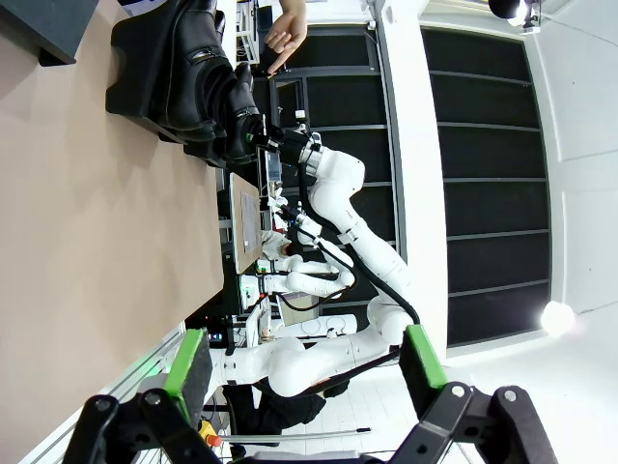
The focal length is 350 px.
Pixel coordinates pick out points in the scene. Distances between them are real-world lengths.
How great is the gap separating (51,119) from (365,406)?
437.5 cm

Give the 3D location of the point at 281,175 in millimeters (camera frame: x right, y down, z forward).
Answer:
(-356, -831, 4638)

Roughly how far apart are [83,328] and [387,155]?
15.935 ft

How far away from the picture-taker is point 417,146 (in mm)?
4412

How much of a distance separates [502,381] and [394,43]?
486.2 centimetres

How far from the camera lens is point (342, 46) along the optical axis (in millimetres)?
4724

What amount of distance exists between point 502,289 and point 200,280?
4.99 metres

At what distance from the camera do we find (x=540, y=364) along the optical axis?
3.88 m

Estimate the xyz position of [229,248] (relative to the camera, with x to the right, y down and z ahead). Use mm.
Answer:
(-478, 69, 2090)

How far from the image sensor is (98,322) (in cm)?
39.7

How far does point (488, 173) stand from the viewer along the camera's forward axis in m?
4.54

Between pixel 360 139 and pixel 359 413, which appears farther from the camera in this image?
pixel 360 139

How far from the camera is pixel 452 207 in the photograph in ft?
15.04

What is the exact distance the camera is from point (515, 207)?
4570 millimetres

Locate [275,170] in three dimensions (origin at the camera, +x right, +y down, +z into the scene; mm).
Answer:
(-419, -867, 4475)

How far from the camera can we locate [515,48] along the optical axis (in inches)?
172.01

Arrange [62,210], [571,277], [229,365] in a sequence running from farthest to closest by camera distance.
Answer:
[571,277] → [229,365] → [62,210]

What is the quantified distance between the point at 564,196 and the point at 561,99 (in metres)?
1.47

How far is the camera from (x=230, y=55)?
144.4cm

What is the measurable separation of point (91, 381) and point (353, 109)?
4.96 m

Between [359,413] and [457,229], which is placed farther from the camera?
[457,229]

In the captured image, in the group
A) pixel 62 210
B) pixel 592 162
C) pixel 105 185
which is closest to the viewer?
pixel 62 210

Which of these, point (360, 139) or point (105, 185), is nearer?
point (105, 185)
